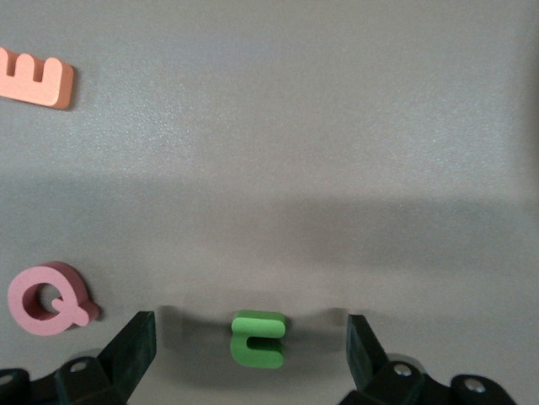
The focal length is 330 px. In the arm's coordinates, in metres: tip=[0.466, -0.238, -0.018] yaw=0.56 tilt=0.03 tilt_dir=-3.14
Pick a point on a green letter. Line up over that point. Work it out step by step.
Green letter: at (258, 339)
Going straight down, the gripper lands at: (251, 329)
Error right in the image ≈ 0.005 m
Error up in the image ≈ 0.002 m
Image right, in the arm's axes = (cos(yaw), sin(yaw)) = (cos(0.56), sin(0.56)) = (0.847, 0.531)
Image up, in the arm's axes = (-sin(yaw), cos(yaw)) = (-0.531, 0.847)
Move = error right · image right + error up · image up = 0.005 · (0.847, 0.531) + 0.002 · (-0.531, 0.847) = (0.003, 0.004) m
Target = tip + move = (0.466, -0.238) + (0.003, 0.004) = (0.469, -0.234) m
Distance to move = √(0.003² + 0.004²) = 0.005 m
Lined up to begin with (within 0.02 m)? 0.005 < 0.02, so yes
